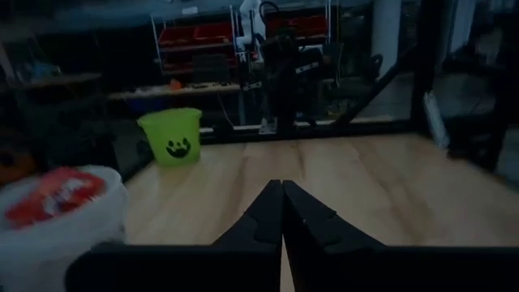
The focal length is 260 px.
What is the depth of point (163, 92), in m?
2.846
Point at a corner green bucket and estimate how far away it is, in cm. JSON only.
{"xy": [170, 126], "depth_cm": 60.7}
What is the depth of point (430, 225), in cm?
35.9
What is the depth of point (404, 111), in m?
0.772
